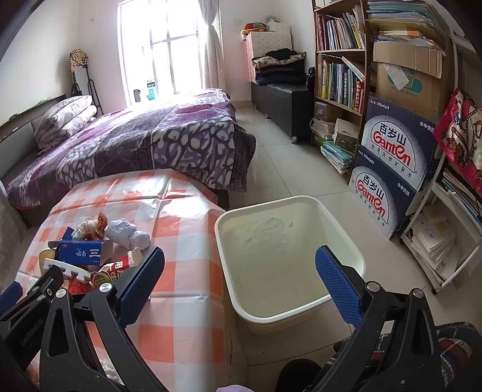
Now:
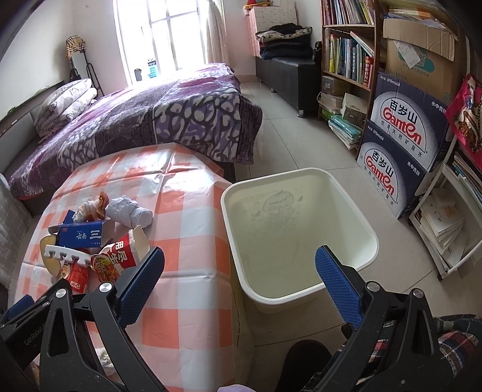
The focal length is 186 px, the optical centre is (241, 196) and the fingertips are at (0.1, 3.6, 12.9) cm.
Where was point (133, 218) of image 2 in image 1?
[131, 241]
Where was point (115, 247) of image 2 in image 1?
[114, 266]
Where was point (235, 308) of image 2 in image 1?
[227, 327]
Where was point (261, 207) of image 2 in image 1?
[253, 234]
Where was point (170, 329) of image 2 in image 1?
[166, 344]
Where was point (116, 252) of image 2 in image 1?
[115, 271]
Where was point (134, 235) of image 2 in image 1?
[133, 256]
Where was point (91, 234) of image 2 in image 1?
[90, 252]
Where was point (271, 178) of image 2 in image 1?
[263, 206]
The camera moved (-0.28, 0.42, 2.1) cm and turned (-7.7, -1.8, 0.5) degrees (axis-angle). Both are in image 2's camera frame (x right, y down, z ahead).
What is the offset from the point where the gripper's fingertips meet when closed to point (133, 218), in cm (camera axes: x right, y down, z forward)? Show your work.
Match in image 1: (131, 241)
Lens distortion: too large to triangulate
Depth ≈ 26.7 cm
Right of the camera ≈ -17.6 cm
Down from the camera ≈ 3.6 cm
From the fingertips = (right, down, depth) − fingertips = (-17.6, 3.6, 26.7) − (0.1, 3.6, 12.9) = (-17.7, 0.0, 13.8) cm
Between the fingers? no
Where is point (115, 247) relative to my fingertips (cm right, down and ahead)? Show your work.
Match in image 1: (114, 266)
Lens distortion: too large to triangulate
Depth ≈ 20.3 cm
Right of the camera ≈ -17.0 cm
Down from the camera ≈ 6.8 cm
From the fingertips = (right, down, depth) − fingertips = (-17.0, 6.8, 20.3) − (0.1, 3.6, 12.9) = (-17.1, 3.2, 7.4) cm
Between the fingers? no
